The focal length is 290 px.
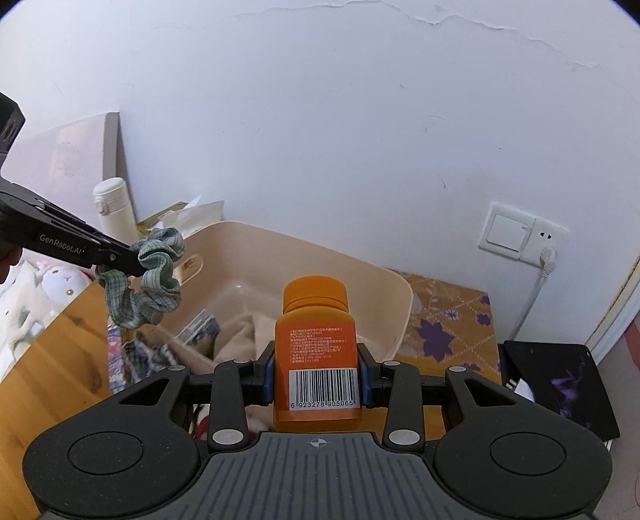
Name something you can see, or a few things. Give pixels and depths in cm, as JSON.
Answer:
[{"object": "orange bottle", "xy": [315, 352], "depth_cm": 10.9}]

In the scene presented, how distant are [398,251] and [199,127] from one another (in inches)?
16.98

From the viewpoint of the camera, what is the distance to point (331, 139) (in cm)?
43.0

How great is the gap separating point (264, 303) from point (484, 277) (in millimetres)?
386

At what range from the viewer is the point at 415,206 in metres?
0.455

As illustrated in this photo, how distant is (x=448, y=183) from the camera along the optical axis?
41.5cm

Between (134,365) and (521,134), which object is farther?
(521,134)

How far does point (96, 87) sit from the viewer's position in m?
0.454

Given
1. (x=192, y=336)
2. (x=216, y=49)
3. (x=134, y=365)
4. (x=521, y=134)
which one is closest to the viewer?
(x=134, y=365)

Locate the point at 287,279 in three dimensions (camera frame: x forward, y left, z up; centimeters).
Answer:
(41.6, 4.0, 0.6)

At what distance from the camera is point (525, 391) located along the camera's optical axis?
363 millimetres

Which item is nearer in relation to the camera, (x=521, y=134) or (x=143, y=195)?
(x=521, y=134)

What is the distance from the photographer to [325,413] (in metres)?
0.099

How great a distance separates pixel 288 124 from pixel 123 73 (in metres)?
0.418

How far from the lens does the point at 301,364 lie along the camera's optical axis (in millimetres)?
107

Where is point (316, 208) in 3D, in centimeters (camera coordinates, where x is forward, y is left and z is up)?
(50.9, -0.2, 13.1)

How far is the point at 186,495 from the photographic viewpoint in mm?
39

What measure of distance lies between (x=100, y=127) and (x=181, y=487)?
73.8cm
